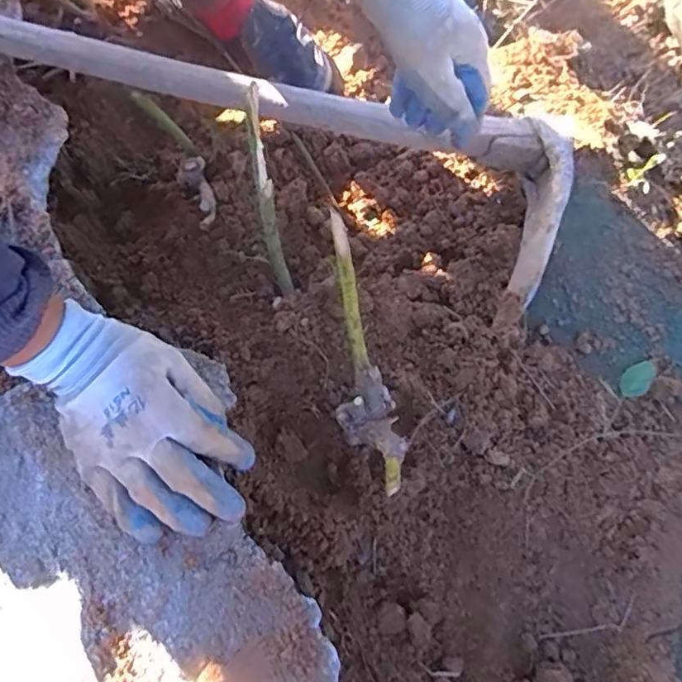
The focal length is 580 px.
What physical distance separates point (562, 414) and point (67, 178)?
20.23 inches

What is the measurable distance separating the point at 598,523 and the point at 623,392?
0.12 m

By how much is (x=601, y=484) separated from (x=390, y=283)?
0.818 ft

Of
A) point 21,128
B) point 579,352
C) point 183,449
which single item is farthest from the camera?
point 579,352

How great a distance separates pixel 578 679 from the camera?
18.84 inches

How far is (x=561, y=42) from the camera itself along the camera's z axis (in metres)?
0.66

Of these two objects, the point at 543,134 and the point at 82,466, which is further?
the point at 543,134

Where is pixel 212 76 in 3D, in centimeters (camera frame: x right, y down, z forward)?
(-11.1, -22.7, 50.1)

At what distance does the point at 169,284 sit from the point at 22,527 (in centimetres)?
23.5

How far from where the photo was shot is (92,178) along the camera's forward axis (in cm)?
58.5

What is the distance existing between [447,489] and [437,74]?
331 millimetres

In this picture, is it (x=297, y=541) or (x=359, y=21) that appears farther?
(x=359, y=21)

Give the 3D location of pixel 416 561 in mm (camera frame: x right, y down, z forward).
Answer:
(64, 188, 497)

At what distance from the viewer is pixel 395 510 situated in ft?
1.62

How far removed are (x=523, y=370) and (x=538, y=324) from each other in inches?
1.88

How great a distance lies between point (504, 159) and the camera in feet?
1.74

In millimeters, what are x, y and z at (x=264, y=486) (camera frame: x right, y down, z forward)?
(-63, 121, 486)

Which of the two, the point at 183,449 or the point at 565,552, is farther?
the point at 565,552

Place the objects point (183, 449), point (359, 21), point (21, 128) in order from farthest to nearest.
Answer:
point (359, 21) → point (21, 128) → point (183, 449)

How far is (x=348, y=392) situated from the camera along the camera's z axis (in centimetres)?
51.8

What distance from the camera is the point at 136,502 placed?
14.73 inches

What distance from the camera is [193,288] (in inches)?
21.45

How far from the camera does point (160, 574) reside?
376mm
